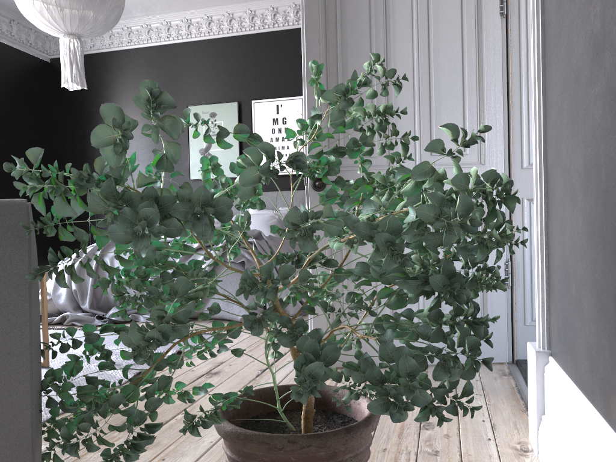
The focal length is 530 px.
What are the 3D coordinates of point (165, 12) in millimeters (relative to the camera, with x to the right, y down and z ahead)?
(-2023, -3261, 7584)

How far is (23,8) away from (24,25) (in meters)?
4.67

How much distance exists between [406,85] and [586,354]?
6.32ft

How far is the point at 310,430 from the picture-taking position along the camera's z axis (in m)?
1.19

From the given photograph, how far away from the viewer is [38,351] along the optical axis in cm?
91

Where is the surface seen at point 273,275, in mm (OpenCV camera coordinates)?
(-53, 52, 811)

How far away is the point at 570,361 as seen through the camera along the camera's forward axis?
4.68 feet

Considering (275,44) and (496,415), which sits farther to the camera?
(275,44)

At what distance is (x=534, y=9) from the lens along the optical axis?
1.72 m

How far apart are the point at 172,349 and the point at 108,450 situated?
249cm

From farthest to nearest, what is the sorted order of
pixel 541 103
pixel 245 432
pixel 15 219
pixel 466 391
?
pixel 541 103 > pixel 245 432 > pixel 15 219 > pixel 466 391

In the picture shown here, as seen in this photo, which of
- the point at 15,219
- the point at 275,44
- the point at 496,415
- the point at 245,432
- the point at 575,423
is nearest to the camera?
the point at 15,219

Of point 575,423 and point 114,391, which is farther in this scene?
point 575,423

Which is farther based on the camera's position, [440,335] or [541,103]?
[541,103]

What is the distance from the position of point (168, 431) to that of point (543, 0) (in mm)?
1979

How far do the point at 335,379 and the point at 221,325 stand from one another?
0.27 meters

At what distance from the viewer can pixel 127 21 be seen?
7806 millimetres

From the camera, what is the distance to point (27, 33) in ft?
25.5

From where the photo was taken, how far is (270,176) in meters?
0.70

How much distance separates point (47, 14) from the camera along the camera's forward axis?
148 inches

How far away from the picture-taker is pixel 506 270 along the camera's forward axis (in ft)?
9.42

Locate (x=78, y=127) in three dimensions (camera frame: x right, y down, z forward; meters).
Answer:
(-3.52, -1.76, 8.18)

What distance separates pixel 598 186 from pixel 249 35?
705 cm
